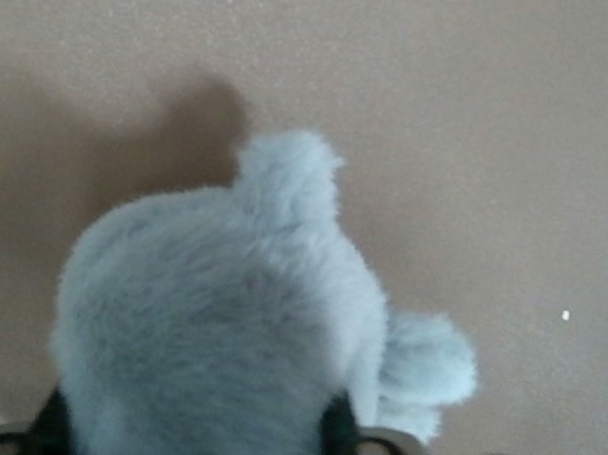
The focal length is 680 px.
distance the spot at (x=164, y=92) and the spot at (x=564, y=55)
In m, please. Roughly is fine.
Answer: Close to 0.13 metres.
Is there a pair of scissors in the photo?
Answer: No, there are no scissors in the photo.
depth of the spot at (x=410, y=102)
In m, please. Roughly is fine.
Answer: I'd say 0.19 metres.
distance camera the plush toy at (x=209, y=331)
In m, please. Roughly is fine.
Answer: Its depth is about 0.13 metres.
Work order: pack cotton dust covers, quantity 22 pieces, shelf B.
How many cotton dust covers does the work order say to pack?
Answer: The work order says to pack 22 pieces.
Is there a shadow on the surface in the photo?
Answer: Yes, a dark shadow falls on the surface.
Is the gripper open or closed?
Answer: The gripper is open, with its two fingertips well apart.
